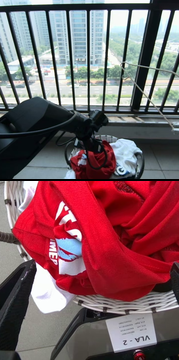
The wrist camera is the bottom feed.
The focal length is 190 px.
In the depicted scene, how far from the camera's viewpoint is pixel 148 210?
0.598 ft

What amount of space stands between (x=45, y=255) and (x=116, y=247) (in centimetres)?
11.1

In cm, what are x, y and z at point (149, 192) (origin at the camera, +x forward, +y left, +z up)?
(18.5, -6.0, 7.8)

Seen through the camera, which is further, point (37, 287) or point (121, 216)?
point (37, 287)

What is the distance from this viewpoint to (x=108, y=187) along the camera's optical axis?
17.1cm

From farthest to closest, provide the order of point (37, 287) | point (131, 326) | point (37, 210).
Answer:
point (131, 326), point (37, 287), point (37, 210)

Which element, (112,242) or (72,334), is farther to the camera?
(72,334)

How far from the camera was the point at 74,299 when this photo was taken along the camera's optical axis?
308 mm

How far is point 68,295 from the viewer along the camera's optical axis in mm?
283

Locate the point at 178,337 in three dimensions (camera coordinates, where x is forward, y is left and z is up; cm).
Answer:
(46.6, -22.7, -17.2)

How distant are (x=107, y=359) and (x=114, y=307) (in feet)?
0.71

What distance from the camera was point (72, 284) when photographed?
258mm

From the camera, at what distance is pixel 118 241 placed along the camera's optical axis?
171 millimetres

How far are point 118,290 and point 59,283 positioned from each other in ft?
0.30

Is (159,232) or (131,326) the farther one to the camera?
(131,326)

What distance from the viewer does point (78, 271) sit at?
0.21 meters

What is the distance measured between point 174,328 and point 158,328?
1.61 inches

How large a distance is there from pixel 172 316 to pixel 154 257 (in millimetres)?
285

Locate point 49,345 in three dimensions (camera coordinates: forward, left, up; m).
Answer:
(0.756, 0.166, -0.309)

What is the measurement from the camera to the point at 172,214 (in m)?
0.18

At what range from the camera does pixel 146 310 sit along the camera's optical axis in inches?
12.75

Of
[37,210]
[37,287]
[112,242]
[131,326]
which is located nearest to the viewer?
[112,242]

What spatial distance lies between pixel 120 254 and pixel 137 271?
3.0cm
